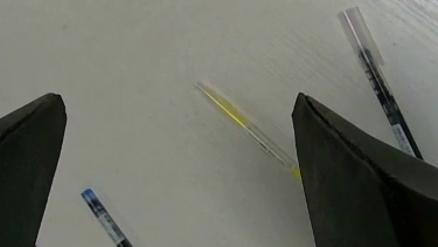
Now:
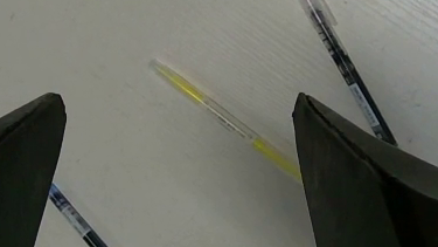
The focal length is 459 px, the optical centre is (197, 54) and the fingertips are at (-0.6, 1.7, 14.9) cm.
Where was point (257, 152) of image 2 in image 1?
[295, 180]
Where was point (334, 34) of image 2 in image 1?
[381, 74]
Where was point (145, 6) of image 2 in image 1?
[195, 29]
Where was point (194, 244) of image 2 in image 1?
out of view
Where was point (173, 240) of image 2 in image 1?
out of view
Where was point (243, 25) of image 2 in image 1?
[291, 56]
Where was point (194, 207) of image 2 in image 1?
[228, 227]
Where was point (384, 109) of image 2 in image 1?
[426, 152]
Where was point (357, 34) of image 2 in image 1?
[404, 76]
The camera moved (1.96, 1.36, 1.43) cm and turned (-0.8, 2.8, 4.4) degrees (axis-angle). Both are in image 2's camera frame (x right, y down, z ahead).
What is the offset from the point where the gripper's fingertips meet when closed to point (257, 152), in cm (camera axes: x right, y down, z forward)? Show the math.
In image 1: (295, 180)
Lens distortion: small
Without the rotation = (295, 180) rotated by (0.8, -2.8, -4.4) degrees = (280, 165)
Disparity in x = 280 − 257 = 23 px
Pixels from centre = 280 − 197 = 83 px
Depth = (focal length × move right − pixels from centre × move ahead) / disparity = (459 × 1.96 − 83 × 1.43) / 23 = (899.64 − 118.69) / 23 = 780.95 / 23 = 34.0 cm
Right of the camera = (x − centre x) × depth / focal length = (257 − 197) × 34.0 / 459 = 4.4 cm
Down from the camera = (y − centre y) × depth / focal length = (152 − 54) × 34.0 / 459 = 7.3 cm
Offset = (right, down, depth) − fingertips = (4.4, 7.3, 34.0) − (-0.6, 1.7, 14.9) = (5.0, 5.6, 19.1) cm
If I closed now, would that point be between the fingertips? no
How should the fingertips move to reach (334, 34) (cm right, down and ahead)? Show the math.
In image 1: (381, 74)
Lens distortion: small
Without the rotation = (381, 74) rotated by (0.8, -2.8, -4.4) degrees = (356, 54)
Disparity in x = 356 − 334 = 22 px
Pixels from centre = 356 − 197 = 159 px
Depth = (focal length × move right − pixels from centre × move ahead) / disparity = (459 × 1.96 − 159 × 1.43) / 22 = (899.64 − 227.37) / 22 = 672.27 / 22 = 30.6 cm
Right of the camera = (x − centre x) × depth / focal length = (334 − 197) × 30.6 / 459 = 9.1 cm
Down from the camera = (y − centre y) × depth / focal length = (34 − 54) × 30.6 / 459 = -1.3 cm
Offset = (right, down, depth) − fingertips = (9.1, -1.3, 30.6) − (-0.6, 1.7, 14.9) = (9.7, -3.0, 15.7) cm
If I closed now, would that point be between the fingertips? no
